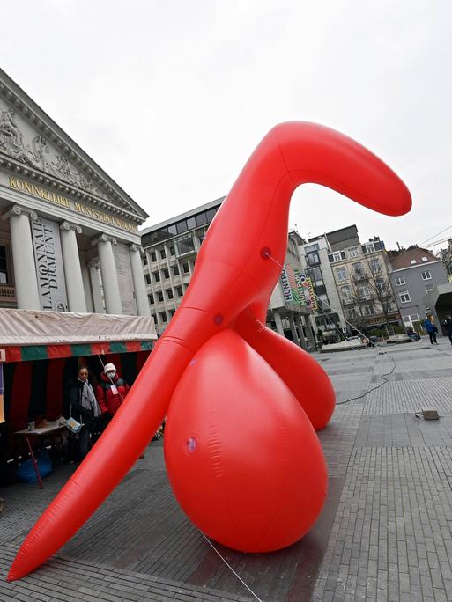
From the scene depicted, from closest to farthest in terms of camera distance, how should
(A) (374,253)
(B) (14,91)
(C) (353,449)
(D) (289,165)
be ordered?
(D) (289,165)
(C) (353,449)
(B) (14,91)
(A) (374,253)

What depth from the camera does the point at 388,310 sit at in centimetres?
5022

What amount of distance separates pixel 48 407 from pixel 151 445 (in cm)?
332

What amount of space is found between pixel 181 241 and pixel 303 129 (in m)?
43.7

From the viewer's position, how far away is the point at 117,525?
179 inches

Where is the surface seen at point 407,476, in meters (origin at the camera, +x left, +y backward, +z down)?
(-2.49, -4.58, 2.42)

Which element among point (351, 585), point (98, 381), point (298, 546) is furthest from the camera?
point (98, 381)

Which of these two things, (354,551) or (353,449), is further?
(353,449)

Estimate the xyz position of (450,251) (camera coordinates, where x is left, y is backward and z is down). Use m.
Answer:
(-43.54, -64.62, -9.65)

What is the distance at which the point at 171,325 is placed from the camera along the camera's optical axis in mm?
4609

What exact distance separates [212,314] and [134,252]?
23.8 meters

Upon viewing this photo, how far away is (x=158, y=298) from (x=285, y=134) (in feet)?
149

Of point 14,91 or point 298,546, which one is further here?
point 14,91

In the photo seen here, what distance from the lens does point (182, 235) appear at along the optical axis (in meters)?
46.9

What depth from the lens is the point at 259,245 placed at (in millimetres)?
4707

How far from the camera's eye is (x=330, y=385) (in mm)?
6598

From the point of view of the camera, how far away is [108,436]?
161 inches

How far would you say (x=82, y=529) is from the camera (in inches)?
182

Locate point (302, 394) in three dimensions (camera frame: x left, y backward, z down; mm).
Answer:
(-1449, -6305, 1774)

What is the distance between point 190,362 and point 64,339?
454 cm

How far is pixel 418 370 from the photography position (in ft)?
44.3

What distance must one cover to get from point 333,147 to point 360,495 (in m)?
4.50

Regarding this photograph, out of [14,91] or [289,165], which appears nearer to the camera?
[289,165]
